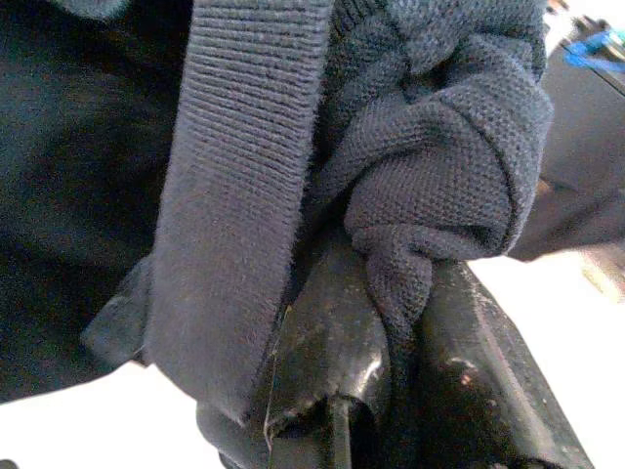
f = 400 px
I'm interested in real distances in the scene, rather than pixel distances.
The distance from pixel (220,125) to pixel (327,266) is 3.3 centimetres.
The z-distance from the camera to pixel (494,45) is 7.2 centimetres.
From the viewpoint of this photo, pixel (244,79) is 6.9 centimetres away.
